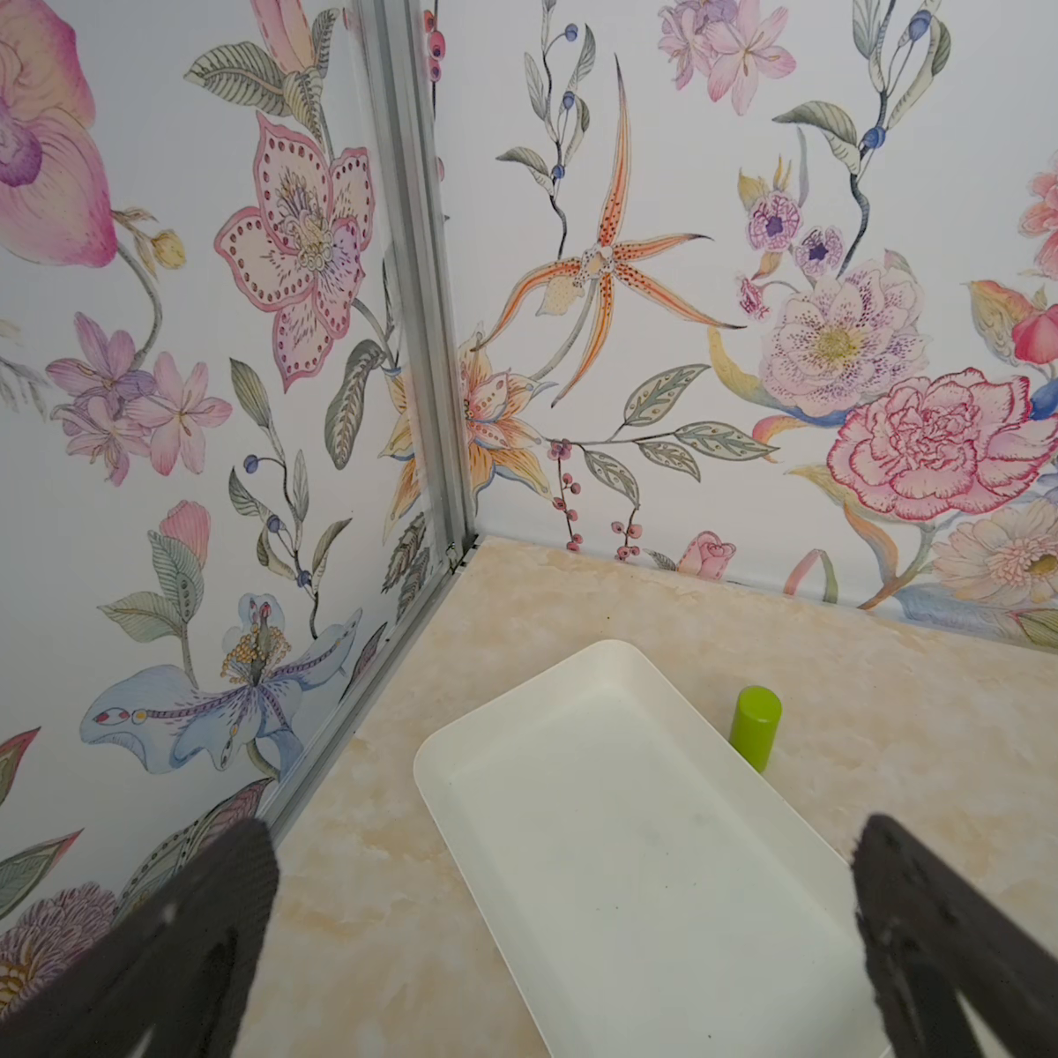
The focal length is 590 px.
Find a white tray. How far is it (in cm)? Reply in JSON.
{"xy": [659, 890], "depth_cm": 36.7}
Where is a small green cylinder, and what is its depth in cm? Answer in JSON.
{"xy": [760, 703], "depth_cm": 40.7}
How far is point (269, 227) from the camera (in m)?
0.378
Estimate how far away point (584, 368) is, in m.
0.548
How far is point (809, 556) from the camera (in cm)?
57.8
